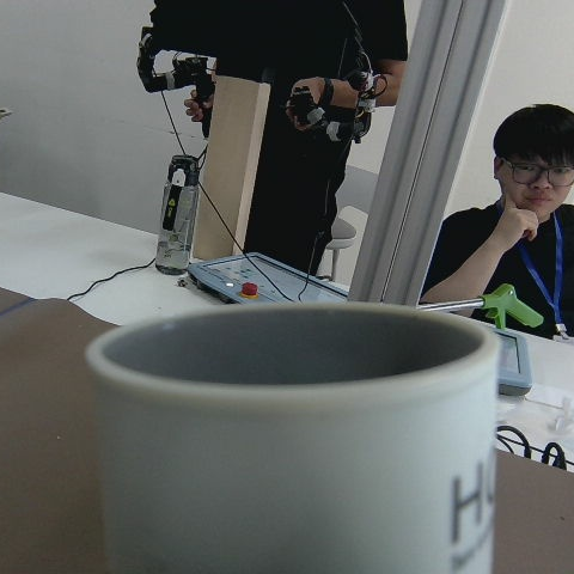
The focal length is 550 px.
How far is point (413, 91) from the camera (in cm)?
43.8
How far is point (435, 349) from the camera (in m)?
0.14
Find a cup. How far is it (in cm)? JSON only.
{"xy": [280, 437], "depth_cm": 9.3}
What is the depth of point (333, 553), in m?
0.10
